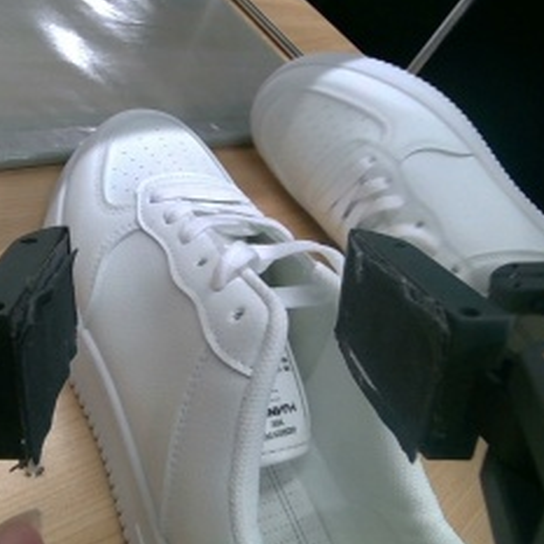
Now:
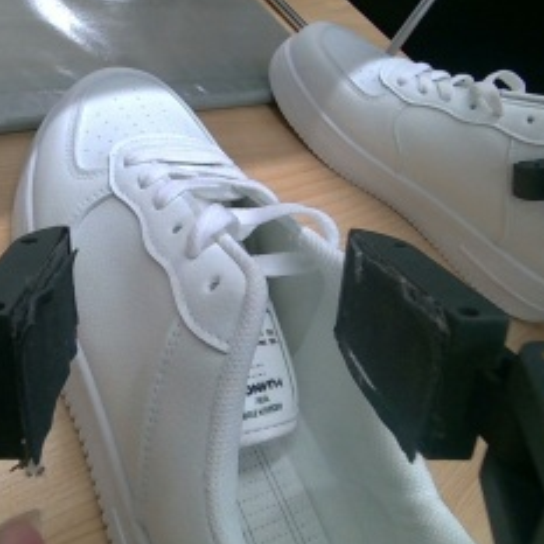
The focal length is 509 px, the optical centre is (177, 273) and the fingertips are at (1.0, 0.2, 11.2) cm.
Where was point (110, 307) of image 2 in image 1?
[139, 333]
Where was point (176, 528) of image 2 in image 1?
[200, 540]
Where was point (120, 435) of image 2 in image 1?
[145, 453]
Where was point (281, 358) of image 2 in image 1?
[294, 384]
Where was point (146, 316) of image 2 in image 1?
[174, 342]
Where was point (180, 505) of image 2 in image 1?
[205, 518]
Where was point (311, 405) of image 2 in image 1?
[322, 429]
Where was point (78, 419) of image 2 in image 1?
[101, 438]
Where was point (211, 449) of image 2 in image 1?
[235, 465]
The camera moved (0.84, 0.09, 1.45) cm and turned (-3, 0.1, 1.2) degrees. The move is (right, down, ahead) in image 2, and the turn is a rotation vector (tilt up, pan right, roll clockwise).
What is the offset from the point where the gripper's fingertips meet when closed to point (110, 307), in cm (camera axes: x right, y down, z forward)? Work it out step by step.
Same point in image 1: (139, 333)
Lens distortion: small
Corrected for the turn = (139, 333) rotated by (3, -0.1, -1.2) degrees = (139, 307)
Shift in x = 139 - 110 = 29 px
Pixels from centre = 139 - 177 = -38 px
Depth = (focal length · move right - pixels from centre · move ahead) / shift = (509 · 0.84 - (-38) · 1.45) / 29 = (427.56 - (-55.1)) / 29 = 482.66 / 29 = 16.6 cm
Right of the camera = (x - centre x) · depth / focal length = (110 - 177) · 16.6 / 509 = -2.2 cm
Down from the camera = (y - centre y) · depth / focal length = (307 - 273) · 16.6 / 509 = 1.1 cm
Offset = (right, down, depth) - fingertips = (-2.2, 1.1, 16.6) - (1.0, 0.2, 11.2) = (-3.2, 0.9, 5.4) cm
Between the fingers? no
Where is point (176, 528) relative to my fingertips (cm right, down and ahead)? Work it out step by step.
Same point in image 1: (200, 540)
Lens distortion: small
Corrected for the turn = (200, 540) rotated by (3, -0.1, -1.2) degrees = (204, 506)
Shift in x = 204 - 176 = 28 px
Pixels from centre = 204 - 177 = 27 px
Depth = (focal length · move right - pixels from centre · move ahead) / shift = (509 · 0.84 - 27 · 1.45) / 28 = (427.56 - 39.15) / 28 = 388.41 / 28 = 13.9 cm
Right of the camera = (x - centre x) · depth / focal length = (176 - 177) · 13.9 / 509 = 0.0 cm
Down from the camera = (y - centre y) · depth / focal length = (528 - 273) · 13.9 / 509 = 7.0 cm
Offset = (right, down, depth) - fingertips = (0.0, 7.0, 13.9) - (1.0, 0.2, 11.2) = (-1.0, 6.8, 2.7) cm
Between the fingers? no
